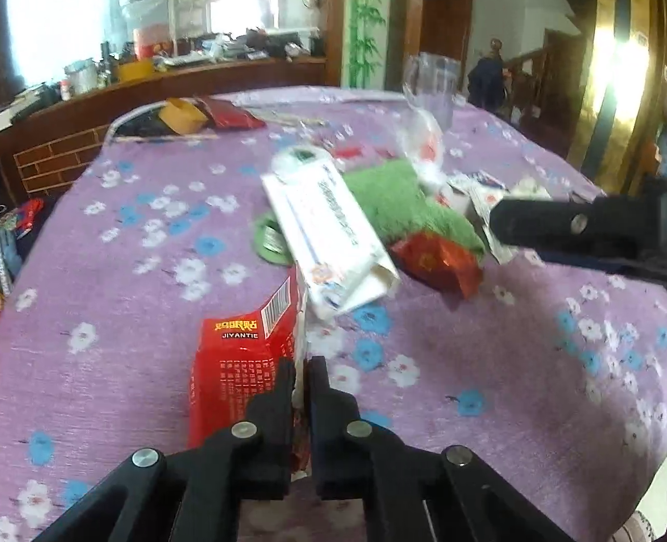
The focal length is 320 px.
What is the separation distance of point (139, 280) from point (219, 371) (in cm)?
13.2

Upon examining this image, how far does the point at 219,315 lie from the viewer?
186mm

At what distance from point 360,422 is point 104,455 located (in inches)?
5.24

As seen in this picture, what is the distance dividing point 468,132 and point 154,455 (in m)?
0.696

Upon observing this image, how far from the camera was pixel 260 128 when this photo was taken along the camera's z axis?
46.6 centimetres

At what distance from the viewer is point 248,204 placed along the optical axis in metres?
0.284

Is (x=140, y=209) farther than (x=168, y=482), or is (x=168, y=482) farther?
(x=140, y=209)

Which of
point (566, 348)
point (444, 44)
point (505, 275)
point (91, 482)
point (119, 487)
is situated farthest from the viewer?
point (444, 44)

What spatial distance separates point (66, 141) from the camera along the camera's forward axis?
65.4cm

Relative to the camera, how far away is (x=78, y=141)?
66.7 centimetres

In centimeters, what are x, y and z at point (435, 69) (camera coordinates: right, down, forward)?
(20.1, -37.6, 49.4)

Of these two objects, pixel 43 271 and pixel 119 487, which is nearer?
pixel 119 487

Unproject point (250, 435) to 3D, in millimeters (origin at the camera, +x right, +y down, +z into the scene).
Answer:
(-20, 42, 72)

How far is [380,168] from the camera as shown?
0.719 feet

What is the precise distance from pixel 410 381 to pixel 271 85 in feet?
2.790

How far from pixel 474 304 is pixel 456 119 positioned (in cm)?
58.6

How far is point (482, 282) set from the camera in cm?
23.0

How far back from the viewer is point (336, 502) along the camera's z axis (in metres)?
0.113

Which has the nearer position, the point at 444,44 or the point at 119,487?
the point at 119,487

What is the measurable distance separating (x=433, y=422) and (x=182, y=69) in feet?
3.034

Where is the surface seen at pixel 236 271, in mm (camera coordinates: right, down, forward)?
(-67, 0, 217)

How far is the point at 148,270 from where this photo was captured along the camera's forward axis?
0.210m

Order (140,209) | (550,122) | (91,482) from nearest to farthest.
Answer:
(91,482)
(140,209)
(550,122)
